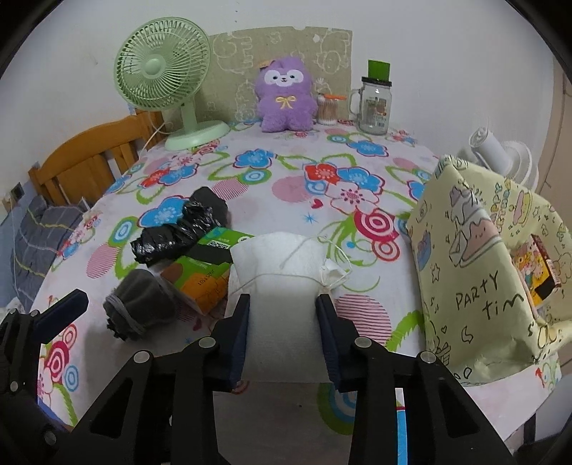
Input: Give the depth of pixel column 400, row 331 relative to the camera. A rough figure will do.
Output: ~146 mm.
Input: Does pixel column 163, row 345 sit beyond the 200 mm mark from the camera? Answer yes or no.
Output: No.
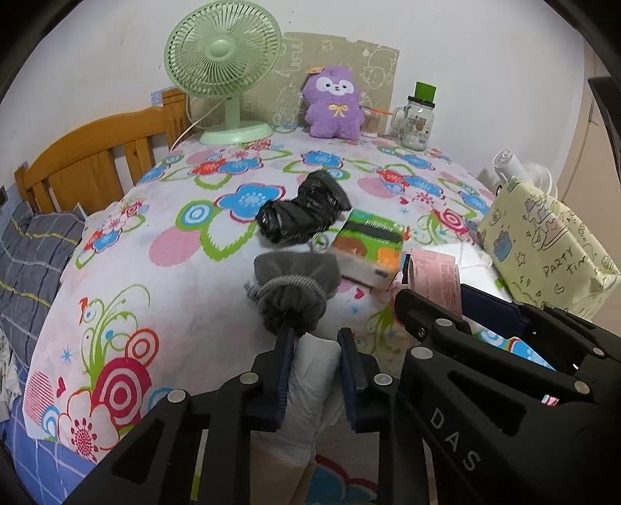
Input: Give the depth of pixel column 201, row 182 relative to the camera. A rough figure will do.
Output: ~299 mm.
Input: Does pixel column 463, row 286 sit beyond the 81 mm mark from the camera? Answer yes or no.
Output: Yes.
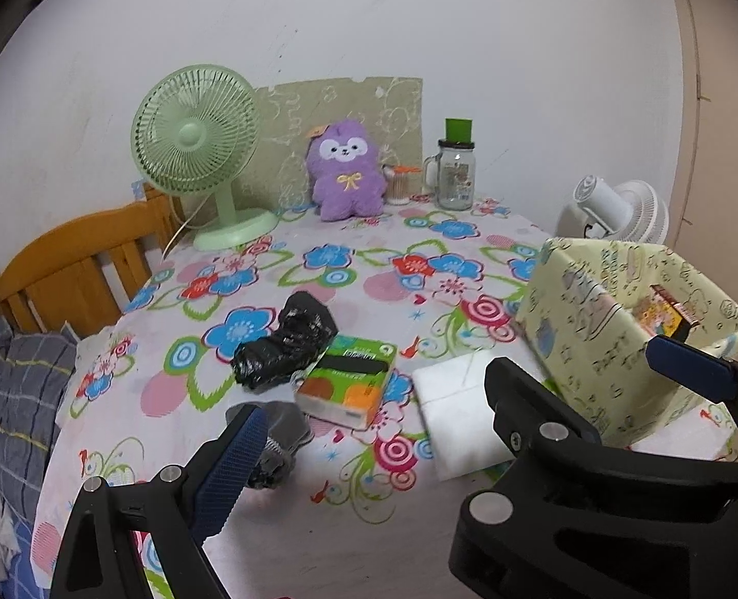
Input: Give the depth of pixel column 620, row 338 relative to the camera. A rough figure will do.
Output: ~146 mm.
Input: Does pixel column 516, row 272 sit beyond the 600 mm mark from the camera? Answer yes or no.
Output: No.
